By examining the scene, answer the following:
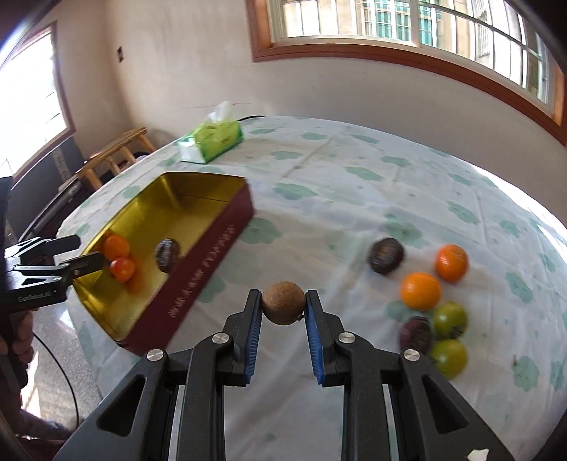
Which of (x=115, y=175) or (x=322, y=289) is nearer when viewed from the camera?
(x=322, y=289)

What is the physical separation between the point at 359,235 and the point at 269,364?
0.559ft

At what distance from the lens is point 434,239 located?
227 mm

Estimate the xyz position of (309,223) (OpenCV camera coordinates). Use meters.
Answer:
(0.033, -0.021, 0.264)

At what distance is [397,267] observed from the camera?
0.616ft

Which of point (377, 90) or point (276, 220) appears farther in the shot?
point (377, 90)

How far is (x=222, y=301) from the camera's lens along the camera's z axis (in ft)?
0.66

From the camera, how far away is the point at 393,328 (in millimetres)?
164

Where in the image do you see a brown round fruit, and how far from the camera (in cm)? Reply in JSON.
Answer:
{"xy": [283, 302], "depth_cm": 10.6}

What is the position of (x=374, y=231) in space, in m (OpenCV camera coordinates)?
(0.111, -0.011, 0.245)

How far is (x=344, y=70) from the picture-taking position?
0.66 meters

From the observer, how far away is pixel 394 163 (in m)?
0.36

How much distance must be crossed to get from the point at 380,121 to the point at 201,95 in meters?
1.12

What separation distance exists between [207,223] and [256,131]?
372mm

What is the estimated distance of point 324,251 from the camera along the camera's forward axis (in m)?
0.23

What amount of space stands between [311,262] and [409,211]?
16.5 cm

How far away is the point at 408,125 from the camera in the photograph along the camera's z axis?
66.6 centimetres

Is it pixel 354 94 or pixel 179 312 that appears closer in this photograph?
pixel 179 312
